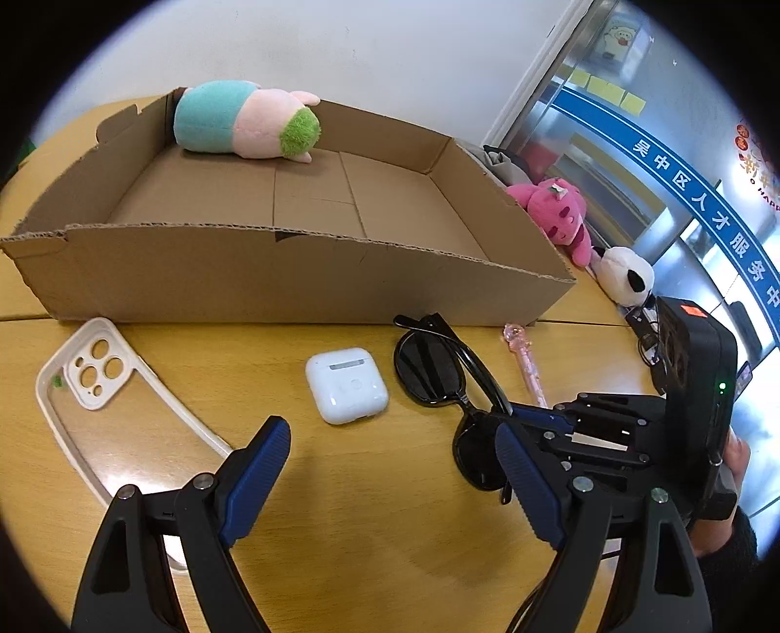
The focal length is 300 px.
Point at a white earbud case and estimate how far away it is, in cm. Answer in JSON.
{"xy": [347, 387], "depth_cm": 15.9}
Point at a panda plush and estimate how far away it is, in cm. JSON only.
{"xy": [624, 275], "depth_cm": 48.0}
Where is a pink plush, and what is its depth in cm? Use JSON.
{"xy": [554, 203], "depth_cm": 48.3}
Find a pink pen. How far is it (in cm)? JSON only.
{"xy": [516, 337], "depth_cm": 26.5}
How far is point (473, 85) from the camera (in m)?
0.675
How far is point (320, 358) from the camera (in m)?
0.164
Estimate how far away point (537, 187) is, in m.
0.566
